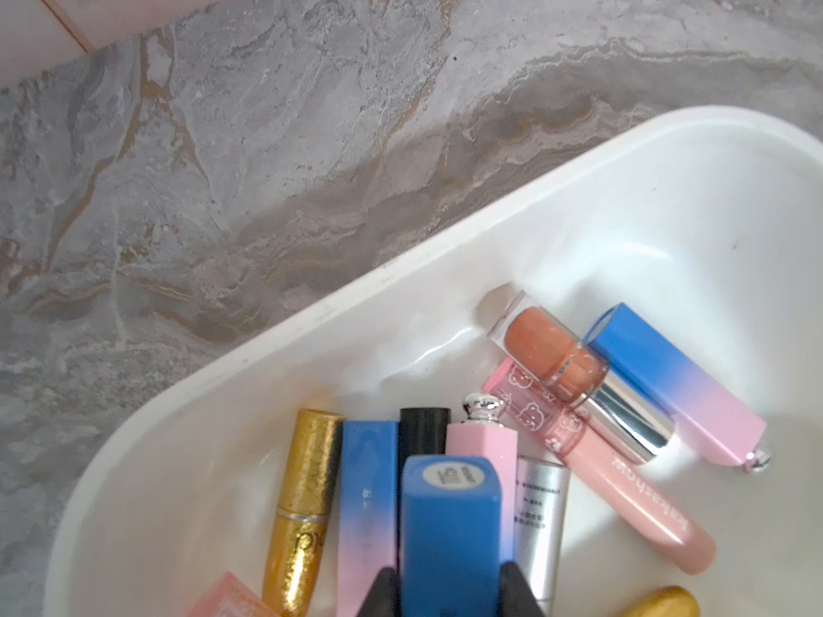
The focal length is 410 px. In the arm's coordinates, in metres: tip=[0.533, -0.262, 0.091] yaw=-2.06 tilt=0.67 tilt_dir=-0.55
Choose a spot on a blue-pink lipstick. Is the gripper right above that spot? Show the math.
Blue-pink lipstick: at (447, 512)
Where the gripper would land: (448, 580)
Error right in the image ≈ -0.002 m
Error up in the image ≈ 0.018 m
Image right, in the arm's axes = (cos(yaw), sin(yaw)) = (cos(-2.06), sin(-2.06)) = (-0.470, -0.883)
Image up, in the arm's axes = (-sin(yaw), cos(yaw)) = (0.883, -0.470)
Move = error right × image right + error up × image up = -0.002 × (-0.470, -0.883) + 0.018 × (0.883, -0.470) = (0.017, -0.007) m
New position = tip + move = (0.533, -0.262) + (0.017, -0.007) = (0.550, -0.269) m
Distance to move = √(0.017² + (-0.007)²) = 0.018 m
Lined up (within 0.02 m)? 0.018 < 0.02, so yes
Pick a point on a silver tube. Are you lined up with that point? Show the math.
Silver tube: at (542, 530)
Where the gripper would land: (448, 580)
Error right in the image ≈ 0.037 m
Error up in the image ≈ -0.001 m
Image right, in the arm's axes = (cos(yaw), sin(yaw)) = (cos(-2.06), sin(-2.06)) = (-0.470, -0.883)
Image up, in the arm's axes = (-sin(yaw), cos(yaw)) = (0.883, -0.470)
Move = error right × image right + error up × image up = 0.037 × (-0.470, -0.883) + (-0.001) × (0.883, -0.470) = (-0.018, -0.032) m
New position = tip + move = (0.533, -0.262) + (-0.018, -0.032) = (0.515, -0.294) m
Distance to move = √((-0.018)² + (-0.032)²) = 0.037 m
Lined up (within 0.02 m)? 0.037 ≥ 0.02, so no
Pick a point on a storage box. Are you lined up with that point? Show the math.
Storage box: at (763, 276)
Where the gripper would land: (448, 580)
Error right in the image ≈ 0.118 m
Error up in the image ≈ 0.084 m
Image right, in the arm's axes = (cos(yaw), sin(yaw)) = (cos(-2.06), sin(-2.06)) = (-0.470, -0.883)
Image up, in the arm's axes = (-sin(yaw), cos(yaw)) = (0.883, -0.470)
Move = error right × image right + error up × image up = 0.118 × (-0.470, -0.883) + 0.084 × (0.883, -0.470) = (0.019, -0.144) m
New position = tip + move = (0.533, -0.262) + (0.019, -0.144) = (0.552, -0.406) m
Distance to move = √(0.019² + (-0.144)²) = 0.145 m
Lined up (within 0.02 m)? 0.145 ≥ 0.02, so no
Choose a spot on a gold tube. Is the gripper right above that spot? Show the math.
Gold tube: at (303, 512)
Where the gripper would land: (448, 580)
Error right in the image ≈ -0.049 m
Error up in the image ≈ 0.005 m
Image right, in the arm's axes = (cos(yaw), sin(yaw)) = (cos(-2.06), sin(-2.06)) = (-0.470, -0.883)
Image up, in the arm's axes = (-sin(yaw), cos(yaw)) = (0.883, -0.470)
Move = error right × image right + error up × image up = -0.049 × (-0.470, -0.883) + 0.005 × (0.883, -0.470) = (0.027, 0.041) m
New position = tip + move = (0.533, -0.262) + (0.027, 0.041) = (0.560, -0.221) m
Distance to move = √(0.027² + 0.041²) = 0.049 m
Lined up (within 0.02 m)? 0.049 ≥ 0.02, so no
